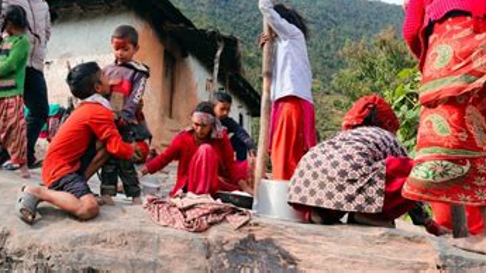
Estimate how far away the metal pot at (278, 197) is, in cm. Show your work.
Opposite edges: (253, 209), (294, 209)
Physical size ≈ 27.9 cm
Size in the image = 294 − 253 = 41 px
Focal length ≈ 600 px
Distance from the camera = focal length × physical size ÷ size in the image = 600 × 27.9 ÷ 41 = 408.3 cm
